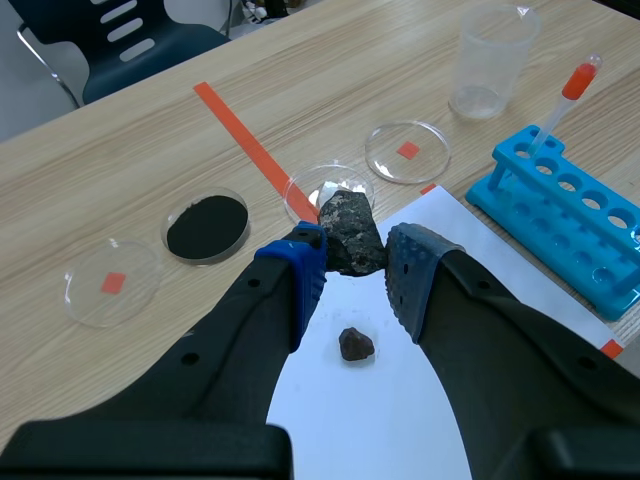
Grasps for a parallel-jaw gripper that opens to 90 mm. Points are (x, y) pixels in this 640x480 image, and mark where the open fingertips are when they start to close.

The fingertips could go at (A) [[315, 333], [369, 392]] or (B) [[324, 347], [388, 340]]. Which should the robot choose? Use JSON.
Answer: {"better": "B", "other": "slips"}

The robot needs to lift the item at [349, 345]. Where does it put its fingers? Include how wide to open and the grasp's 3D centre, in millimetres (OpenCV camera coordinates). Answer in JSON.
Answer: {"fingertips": [[326, 346], [387, 346]], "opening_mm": 48, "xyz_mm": [26, 79, 314]}

